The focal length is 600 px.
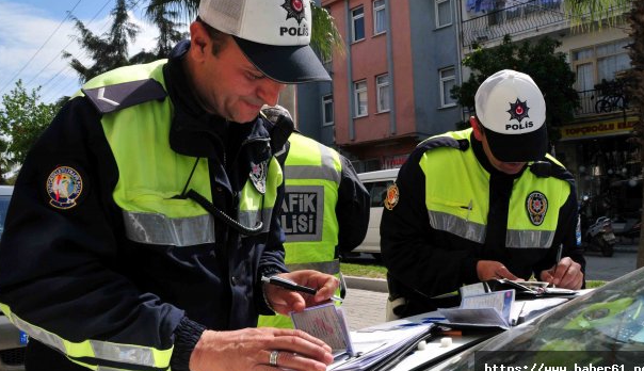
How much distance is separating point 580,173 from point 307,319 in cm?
1694

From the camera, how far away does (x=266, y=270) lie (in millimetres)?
1791

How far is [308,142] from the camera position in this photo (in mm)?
3064

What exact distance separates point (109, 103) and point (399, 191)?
4.99 feet

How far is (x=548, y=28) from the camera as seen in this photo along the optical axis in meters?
16.5

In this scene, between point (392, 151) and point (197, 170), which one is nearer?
point (197, 170)

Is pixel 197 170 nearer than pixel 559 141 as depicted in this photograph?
Yes

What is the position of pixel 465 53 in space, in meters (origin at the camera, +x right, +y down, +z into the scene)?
(4.45, -4.08, 18.77)

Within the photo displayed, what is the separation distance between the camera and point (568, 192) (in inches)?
108

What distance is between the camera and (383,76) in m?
20.7

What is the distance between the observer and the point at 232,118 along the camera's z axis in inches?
62.6

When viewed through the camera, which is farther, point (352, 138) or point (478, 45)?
point (352, 138)

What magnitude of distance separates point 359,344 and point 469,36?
18.2 metres

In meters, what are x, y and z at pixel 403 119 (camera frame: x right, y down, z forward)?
(2.64, -2.12, 19.59)

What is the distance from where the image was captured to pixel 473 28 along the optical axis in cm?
1851

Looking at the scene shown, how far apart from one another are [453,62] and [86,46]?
712 inches

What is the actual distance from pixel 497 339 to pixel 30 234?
111 centimetres

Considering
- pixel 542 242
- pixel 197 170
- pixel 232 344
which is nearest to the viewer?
pixel 232 344

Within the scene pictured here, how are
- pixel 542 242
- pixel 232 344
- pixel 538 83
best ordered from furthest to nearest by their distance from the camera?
pixel 538 83 > pixel 542 242 > pixel 232 344

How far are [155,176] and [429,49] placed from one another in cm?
1920

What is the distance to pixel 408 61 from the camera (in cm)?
1934

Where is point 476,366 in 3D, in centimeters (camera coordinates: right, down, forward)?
(34, 40, 133)

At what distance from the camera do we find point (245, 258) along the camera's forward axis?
64.6 inches
